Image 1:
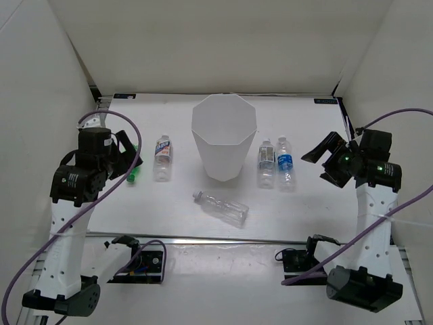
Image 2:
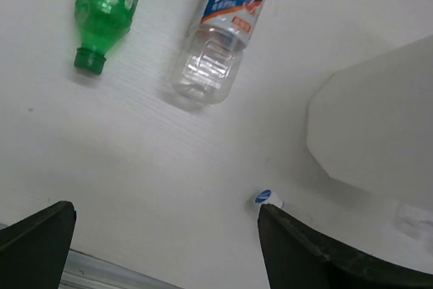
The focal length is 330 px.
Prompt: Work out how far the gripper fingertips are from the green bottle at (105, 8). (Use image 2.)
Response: approx. 0.265 m

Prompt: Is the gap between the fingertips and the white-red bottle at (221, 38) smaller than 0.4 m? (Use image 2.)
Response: yep

